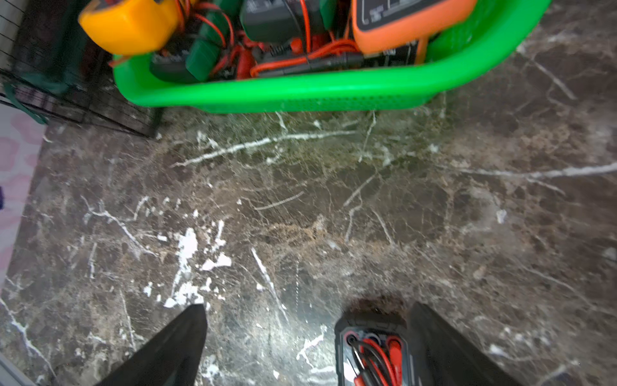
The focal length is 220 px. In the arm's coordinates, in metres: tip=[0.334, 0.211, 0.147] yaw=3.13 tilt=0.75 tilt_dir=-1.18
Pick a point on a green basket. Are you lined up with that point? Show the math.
Green basket: at (472, 47)
Going straight down, the gripper lands at: (353, 277)
Gap right in the image ≈ 0.087 m
Gap up in the image ≈ 0.133 m
Image right, in the arm's axes = (cos(yaw), sin(yaw)) = (cos(3.13), sin(3.13)) = (-1.000, 0.012)
Image up, in the arm's axes = (-sin(yaw), cos(yaw)) = (-0.012, -1.000)
Move = gap right × image right + gap up × image up = 0.087 × (-1.000, 0.012) + 0.133 × (-0.012, -1.000) = (-0.089, -0.132) m
Goal = tip + move = (0.334, 0.211) + (-0.089, -0.132) = (0.245, 0.079) m
Distance to move = √((-0.089)² + (-0.132)²) = 0.159 m
Lined up (within 0.02 m)? 0.159 ≥ 0.02, so no
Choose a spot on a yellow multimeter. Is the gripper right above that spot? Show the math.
Yellow multimeter: at (131, 27)
Going straight down, the gripper lands at: (353, 277)
Gap right in the image ≈ -0.143 m
Gap up in the image ≈ 0.184 m
Image right, in the arm's axes = (cos(yaw), sin(yaw)) = (cos(3.13), sin(3.13)) = (-1.000, 0.012)
Image up, in the arm's axes = (-sin(yaw), cos(yaw)) = (-0.012, -1.000)
Move = gap right × image right + gap up × image up = -0.143 × (-1.000, 0.012) + 0.184 × (-0.012, -1.000) = (0.141, -0.186) m
Goal = tip + move = (0.334, 0.211) + (0.141, -0.186) = (0.475, 0.025) m
Distance to move = √(0.141² + (-0.186)²) = 0.233 m
Lined up (within 0.02 m)? 0.233 ≥ 0.02, so no
